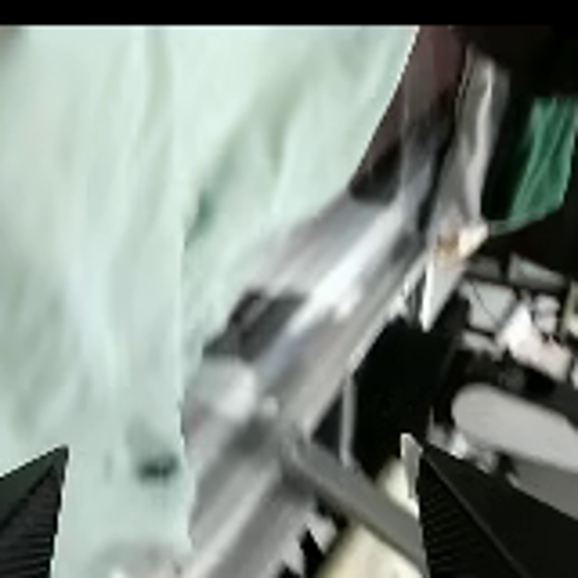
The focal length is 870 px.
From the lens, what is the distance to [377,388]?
2.541 feet

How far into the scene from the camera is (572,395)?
2.345 feet

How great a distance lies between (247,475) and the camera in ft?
2.014

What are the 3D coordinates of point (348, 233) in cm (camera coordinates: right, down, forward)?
(4.9, -4.6, 72.2)

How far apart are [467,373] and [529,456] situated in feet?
0.274

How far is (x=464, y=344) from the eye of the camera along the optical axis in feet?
2.562

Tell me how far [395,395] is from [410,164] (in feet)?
0.705

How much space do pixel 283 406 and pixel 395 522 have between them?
0.124 meters

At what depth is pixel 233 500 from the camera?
0.596 meters

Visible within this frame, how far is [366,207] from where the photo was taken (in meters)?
0.745

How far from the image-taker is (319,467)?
637 millimetres

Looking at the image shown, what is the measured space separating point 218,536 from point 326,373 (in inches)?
7.57

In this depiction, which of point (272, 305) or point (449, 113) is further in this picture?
point (449, 113)

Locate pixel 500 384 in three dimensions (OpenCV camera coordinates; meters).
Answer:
(0.172, 0.079, 0.718)

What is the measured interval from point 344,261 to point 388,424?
0.170 meters

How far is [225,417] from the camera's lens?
1.881ft

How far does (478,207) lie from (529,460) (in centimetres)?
30.3

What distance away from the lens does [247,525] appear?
0.627 m

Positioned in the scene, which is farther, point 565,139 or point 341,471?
point 565,139

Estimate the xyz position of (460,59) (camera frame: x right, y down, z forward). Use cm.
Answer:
(16.0, -21.4, 83.7)
